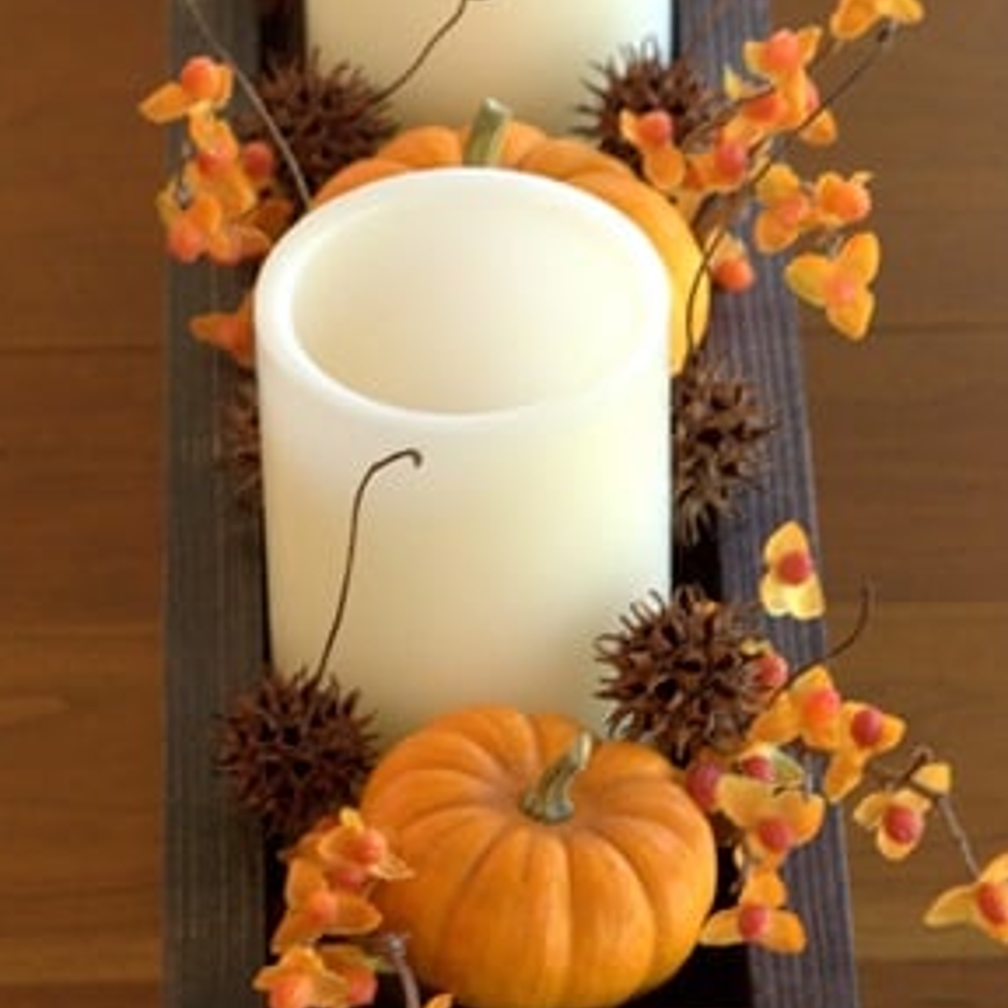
Give me the width of the white pillar candle located at (488, 428), please. Measure in meters. Answer: 0.07 m
Measure the white pillar candle located at (488, 428) to the small orange pumpkin located at (554, 166), straight line. Measure in meters. Answer: 0.13 m
Range to the small orange pumpkin located at (554, 166)? Measure in meters. Answer: 1.38 m
Depth estimate for the white pillar candle located at (488, 428), please. Measure in meters. Answer: 1.27 m
